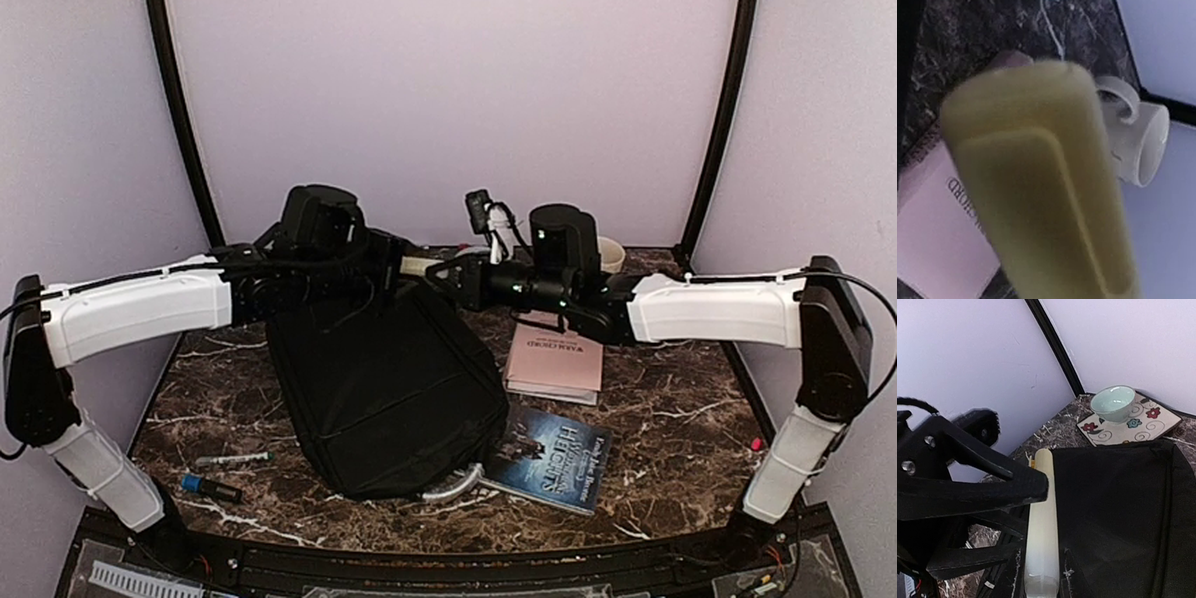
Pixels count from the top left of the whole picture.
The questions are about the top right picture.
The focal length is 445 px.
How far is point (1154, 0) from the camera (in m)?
0.631
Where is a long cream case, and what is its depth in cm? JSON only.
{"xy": [1056, 232], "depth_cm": 6.1}
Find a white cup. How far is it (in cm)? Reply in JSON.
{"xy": [1137, 141], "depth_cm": 44.6}
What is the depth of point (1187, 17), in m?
0.634
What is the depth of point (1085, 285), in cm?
6.6
